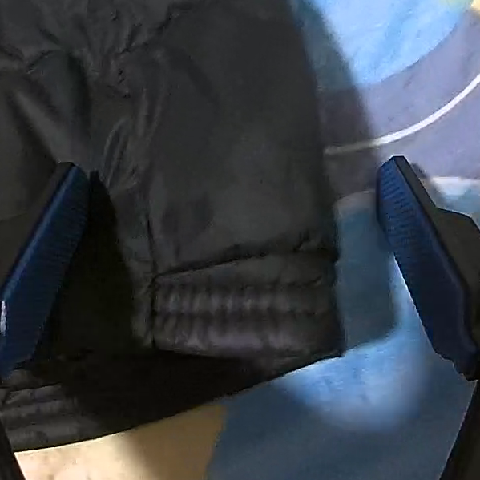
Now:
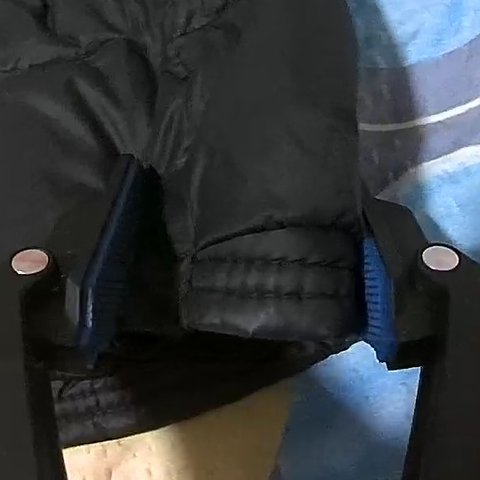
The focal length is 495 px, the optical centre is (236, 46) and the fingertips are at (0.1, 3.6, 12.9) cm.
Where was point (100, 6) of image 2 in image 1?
[43, 18]
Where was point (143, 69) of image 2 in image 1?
[80, 82]
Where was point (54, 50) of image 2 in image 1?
out of view
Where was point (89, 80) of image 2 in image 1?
[31, 95]
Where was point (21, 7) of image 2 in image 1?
out of view
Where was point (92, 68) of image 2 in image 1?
[33, 82]
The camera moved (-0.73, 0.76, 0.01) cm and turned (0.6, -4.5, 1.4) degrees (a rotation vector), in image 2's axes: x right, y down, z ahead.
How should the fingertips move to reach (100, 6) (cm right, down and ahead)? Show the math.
In image 1: (43, 18)
Lens distortion: large, but it has little effect on this depth
Without the rotation = (43, 18) rotated by (-0.6, 4.5, -1.4) degrees = (86, 28)
Shift in y = 28 - 6 = 22 px
Pixels from centre = 28 - 46 = -18 px
Depth = (focal length * move down - pixels from centre * move ahead) / shift = (495 * 0.76 - (-18) * 0.01) / 22 = (376.2 - (-0.18)) / 22 = 376.38 / 22 = 17.1 cm
Right of the camera = (x - centre x) * depth / focal length = (100 - 236) * 17.1 / 495 = -4.7 cm
Down from the camera = (y - centre y) * depth / focal length = (6 - 46) * 17.1 / 495 = -1.4 cm
Offset = (right, down, depth) - fingertips = (-4.7, -1.4, 17.1) - (0.1, 3.6, 12.9) = (-4.8, -5.0, 4.2) cm
Between the fingers? no
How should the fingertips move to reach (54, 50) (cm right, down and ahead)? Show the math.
In image 1: out of view, so can't triangulate
Depth by eye ≈ 16.0 cm
Right of the camera ≈ -6.2 cm
Down from the camera ≈ 0.2 cm
Offset = (right, down, depth) - fingertips = (-6.2, 0.2, 16.0) - (0.1, 3.6, 12.9) = (-6.3, -3.4, 3.1) cm
Between the fingers? no
